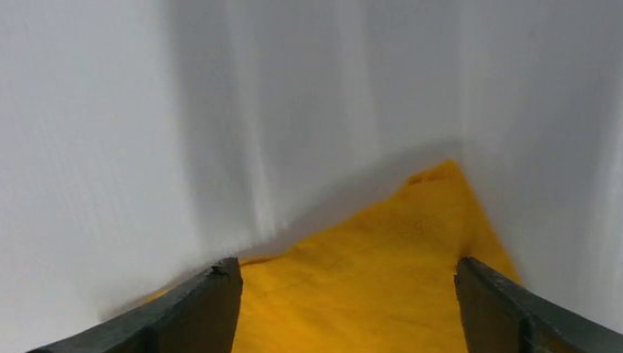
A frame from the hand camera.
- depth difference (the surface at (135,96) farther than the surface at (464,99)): 1 inch
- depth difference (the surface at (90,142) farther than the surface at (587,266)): 1 inch
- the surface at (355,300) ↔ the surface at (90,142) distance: 4 inches
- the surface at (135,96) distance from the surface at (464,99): 4 inches
